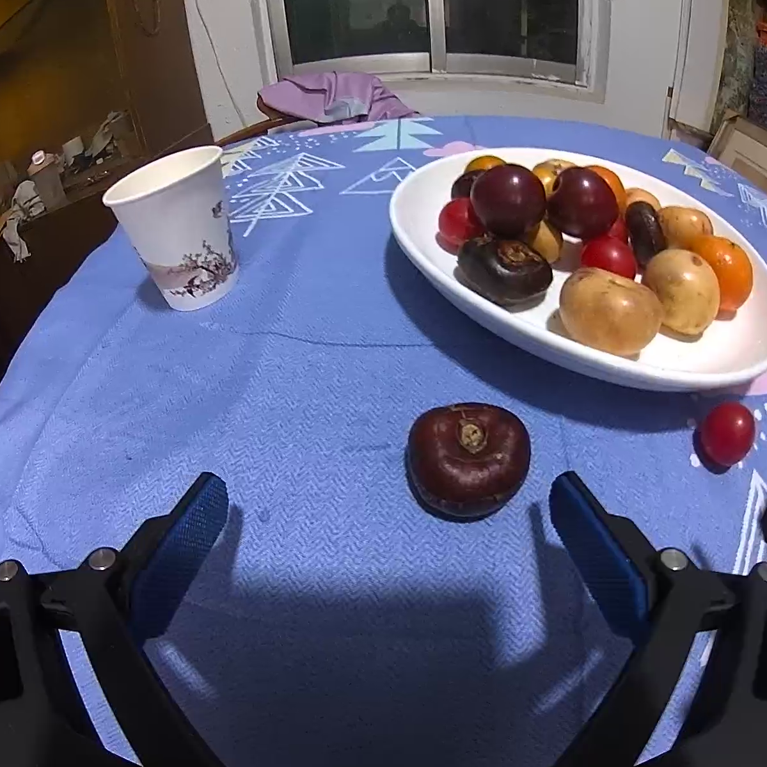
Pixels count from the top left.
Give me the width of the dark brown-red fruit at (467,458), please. Approximately 0.041 metres.
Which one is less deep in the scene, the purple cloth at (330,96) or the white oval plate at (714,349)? The white oval plate.
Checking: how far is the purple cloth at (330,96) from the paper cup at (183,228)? Approximately 0.919 metres.
